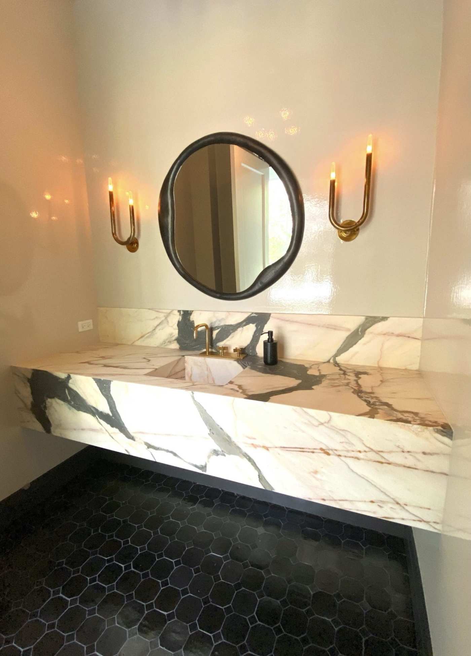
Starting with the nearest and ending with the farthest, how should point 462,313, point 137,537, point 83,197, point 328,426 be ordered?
point 462,313 < point 328,426 < point 137,537 < point 83,197

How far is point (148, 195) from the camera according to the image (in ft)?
6.43

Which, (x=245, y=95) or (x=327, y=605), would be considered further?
(x=245, y=95)

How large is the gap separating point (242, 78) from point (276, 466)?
1767 millimetres

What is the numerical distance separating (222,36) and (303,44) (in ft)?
1.40

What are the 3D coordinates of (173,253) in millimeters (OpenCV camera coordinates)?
(-358, -429, 1932)

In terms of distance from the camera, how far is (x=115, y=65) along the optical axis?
6.25 feet

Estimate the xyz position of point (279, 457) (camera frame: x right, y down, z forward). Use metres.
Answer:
(0.16, 0.48, 1.25)

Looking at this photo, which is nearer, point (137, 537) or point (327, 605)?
point (327, 605)

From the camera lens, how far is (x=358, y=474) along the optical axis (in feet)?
3.72

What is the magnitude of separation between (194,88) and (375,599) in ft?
8.03

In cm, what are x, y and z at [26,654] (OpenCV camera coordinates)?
(-72, 112, 114)

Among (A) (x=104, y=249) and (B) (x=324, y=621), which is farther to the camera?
(A) (x=104, y=249)

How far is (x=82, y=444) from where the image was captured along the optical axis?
219 centimetres

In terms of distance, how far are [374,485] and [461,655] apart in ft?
1.37

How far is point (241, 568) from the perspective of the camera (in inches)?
56.2

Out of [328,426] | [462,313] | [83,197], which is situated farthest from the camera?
[83,197]

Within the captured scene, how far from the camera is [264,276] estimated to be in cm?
171

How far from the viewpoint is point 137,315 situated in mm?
2129

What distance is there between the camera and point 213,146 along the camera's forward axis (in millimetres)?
1728

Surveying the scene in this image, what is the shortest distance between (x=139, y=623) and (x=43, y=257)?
1.78 m

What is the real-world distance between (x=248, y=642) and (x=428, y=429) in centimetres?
97

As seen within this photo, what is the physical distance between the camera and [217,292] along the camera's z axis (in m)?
1.85
